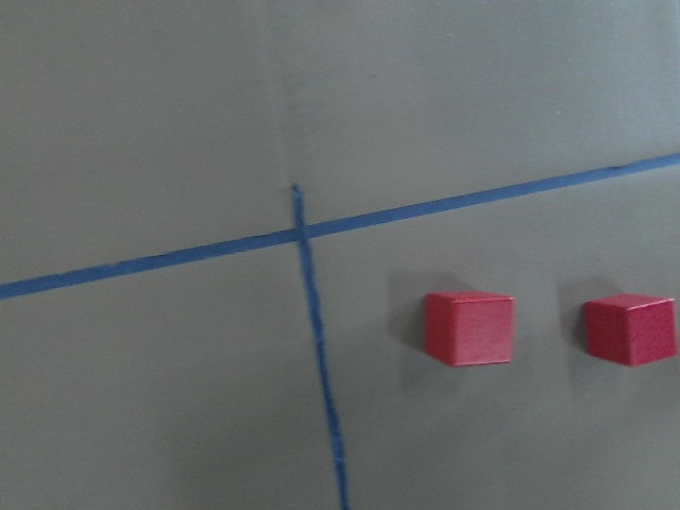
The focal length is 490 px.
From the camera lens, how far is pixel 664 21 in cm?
46.7

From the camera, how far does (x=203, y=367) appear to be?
36.8cm

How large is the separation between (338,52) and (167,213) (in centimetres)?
18.3

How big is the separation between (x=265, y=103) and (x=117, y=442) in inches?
10.72

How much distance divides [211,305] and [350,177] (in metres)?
0.146

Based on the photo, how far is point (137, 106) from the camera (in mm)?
358

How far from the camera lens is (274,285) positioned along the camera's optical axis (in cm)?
38.0

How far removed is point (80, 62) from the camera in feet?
1.145

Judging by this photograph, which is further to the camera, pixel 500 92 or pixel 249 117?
pixel 500 92

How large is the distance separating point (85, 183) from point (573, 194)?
1.311 feet

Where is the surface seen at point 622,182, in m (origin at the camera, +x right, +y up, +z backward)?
(0.259, 0.070, -0.455)

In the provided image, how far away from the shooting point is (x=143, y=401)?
35.9 centimetres

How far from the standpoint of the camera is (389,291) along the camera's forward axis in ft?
1.318

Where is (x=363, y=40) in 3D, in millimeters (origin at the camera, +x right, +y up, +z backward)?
(19, 175, -397)

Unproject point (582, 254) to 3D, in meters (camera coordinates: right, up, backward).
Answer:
(0.218, 0.003, -0.444)

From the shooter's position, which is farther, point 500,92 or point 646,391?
point 646,391

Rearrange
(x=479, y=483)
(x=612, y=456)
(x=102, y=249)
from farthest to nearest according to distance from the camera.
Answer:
(x=612, y=456) → (x=479, y=483) → (x=102, y=249)

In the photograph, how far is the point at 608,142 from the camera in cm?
45.1

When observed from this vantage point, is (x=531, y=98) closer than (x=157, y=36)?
No

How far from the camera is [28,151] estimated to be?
342 millimetres

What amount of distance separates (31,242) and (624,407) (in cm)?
51.1

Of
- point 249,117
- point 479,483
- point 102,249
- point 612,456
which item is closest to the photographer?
point 102,249

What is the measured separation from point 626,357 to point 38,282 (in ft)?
1.504
